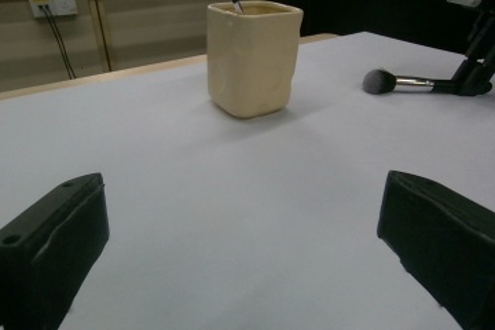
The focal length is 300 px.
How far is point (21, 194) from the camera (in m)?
0.24
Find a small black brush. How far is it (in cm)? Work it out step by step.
Position in the image: (381, 83)
Opposite edges: (363, 81), (454, 81)
Size in pixels = 454 - 363 = 91 px
Actual size ~ 11.9 cm
Depth = focal length * actual size / size in pixels = 300 * 11.9 / 91 = 39.2 cm
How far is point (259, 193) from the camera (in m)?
0.24
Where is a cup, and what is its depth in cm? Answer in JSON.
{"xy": [252, 37], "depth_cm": 28.0}
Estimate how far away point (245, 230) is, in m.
0.21
